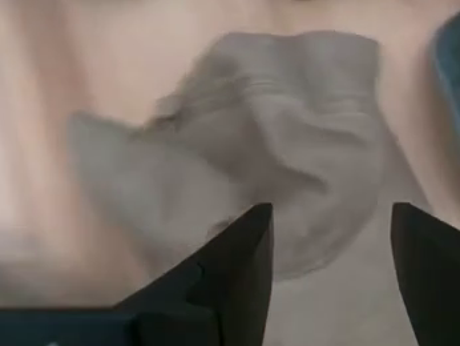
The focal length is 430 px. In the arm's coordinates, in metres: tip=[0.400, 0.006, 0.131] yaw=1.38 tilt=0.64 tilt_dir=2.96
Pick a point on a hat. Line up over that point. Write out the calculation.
Hat: pixel (265, 147)
Going straight down, the gripper lands at: (320, 250)
Offset right in the picture ≈ -0.026 m
Offset up in the picture ≈ 0.051 m
Picture right, in the arm's axes = (cos(yaw), sin(yaw)) = (cos(1.38), sin(1.38)) = (0.190, 0.982)
Picture up, in the arm's axes = (-sin(yaw), cos(yaw)) = (-0.982, 0.190)
Move = offset right * picture right + offset up * picture up = -0.026 * (0.190, 0.982) + 0.051 * (-0.982, 0.190) = (-0.055, -0.016) m
New position = tip + move = (0.400, 0.006) + (-0.055, -0.016) = (0.345, -0.010) m
Distance to move = sqrt((-0.055)^2 + (-0.016)^2) = 0.057 m
Already lined up (within 0.02 m)? 0.057 >= 0.02, so no
